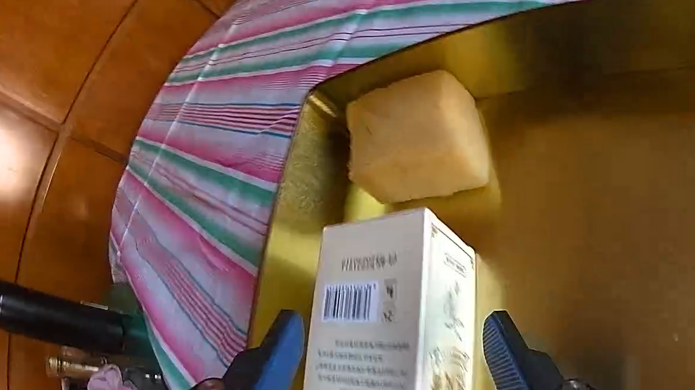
Where in the image can you see a gold tin tray?
(659, 221)
Point to a yellow wrapped block, then give the depth in m.
(414, 136), 0.159 metres
Give the pixel coordinates of a barcode.
(350, 303)
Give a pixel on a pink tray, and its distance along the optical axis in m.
The camera can't see the pink tray from here.
